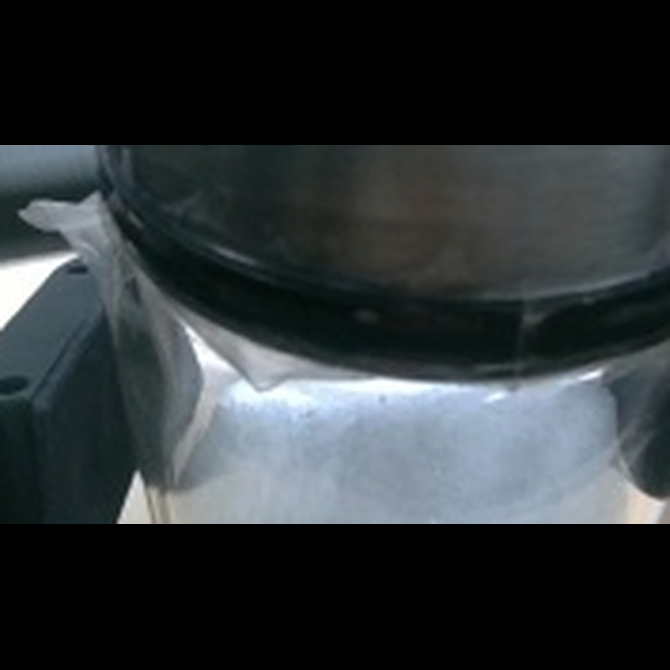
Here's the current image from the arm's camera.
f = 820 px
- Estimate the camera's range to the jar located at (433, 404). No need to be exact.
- About 6 centimetres.
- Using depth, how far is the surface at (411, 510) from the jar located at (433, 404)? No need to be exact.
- About 1 centimetre.
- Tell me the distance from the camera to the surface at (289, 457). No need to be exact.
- About 6 centimetres.
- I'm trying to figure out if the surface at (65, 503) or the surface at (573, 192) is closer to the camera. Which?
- The surface at (573, 192).
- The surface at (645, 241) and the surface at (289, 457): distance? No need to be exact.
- About 3 centimetres.
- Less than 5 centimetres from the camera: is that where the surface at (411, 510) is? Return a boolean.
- False
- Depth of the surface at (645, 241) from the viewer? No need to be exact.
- About 5 centimetres.
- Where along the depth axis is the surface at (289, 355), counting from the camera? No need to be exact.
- About 6 centimetres.
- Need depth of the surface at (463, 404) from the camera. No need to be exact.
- About 6 centimetres.
